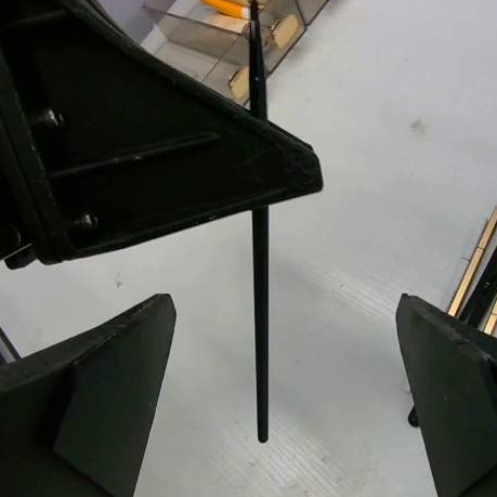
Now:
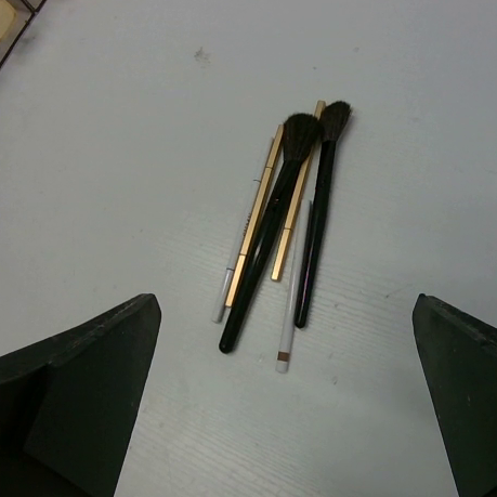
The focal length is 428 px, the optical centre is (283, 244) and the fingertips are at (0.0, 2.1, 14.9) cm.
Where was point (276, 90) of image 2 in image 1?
[495, 170]
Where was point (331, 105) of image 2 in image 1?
out of view
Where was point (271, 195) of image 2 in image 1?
[481, 277]
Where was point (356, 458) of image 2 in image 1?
out of view
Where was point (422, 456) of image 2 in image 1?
out of view
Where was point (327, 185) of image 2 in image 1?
out of view
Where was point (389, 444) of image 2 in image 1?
out of view
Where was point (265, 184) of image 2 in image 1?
[475, 265]
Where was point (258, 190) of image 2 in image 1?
[466, 268]
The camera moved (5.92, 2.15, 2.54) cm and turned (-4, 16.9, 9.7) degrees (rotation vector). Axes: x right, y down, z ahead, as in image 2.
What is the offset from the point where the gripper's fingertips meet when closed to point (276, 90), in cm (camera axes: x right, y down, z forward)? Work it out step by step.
In image 1: (495, 170)
Lens distortion: small
Without the rotation = (495, 170) rotated by (4, -16.9, -9.7) degrees = (341, 125)
Parallax in x = 341 - 276 = 65 px
Pixels from centre = 341 - 283 = 58 px
Depth = (focal length * move right - pixels from centre * move ahead) / parallax = (428 * 5.92 - 58 * 2.54) / 65 = (2533.76 - 147.32) / 65 = 2386.44 / 65 = 36.7 cm
Right of the camera = (x - centre x) * depth / focal length = (276 - 283) * 36.7 / 428 = -0.6 cm
Down from the camera = (y - centre y) * depth / focal length = (90 - 244) * 36.7 / 428 = -13.2 cm
From the fingertips = (right, down, depth) - fingertips = (-0.6, -13.2, 36.7) - (0.0, 2.1, 14.9) = (-0.6, -15.3, 21.8) cm
Would the fingertips close on that exact spot? no
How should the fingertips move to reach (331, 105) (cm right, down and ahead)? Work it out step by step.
In image 1: out of view, so can't triangulate
Depth ≈ 33.0 cm
Right of the camera = (x - centre x) * depth / focal length = (331 - 283) * 33.0 / 428 = 3.7 cm
Down from the camera = (y - centre y) * depth / focal length = (105 - 244) * 33.0 / 428 = -10.7 cm
From the fingertips = (right, down, depth) - fingertips = (3.7, -10.7, 33.0) - (0.0, 2.1, 14.9) = (3.7, -12.8, 18.1) cm
Would the fingertips close on that exact spot? no
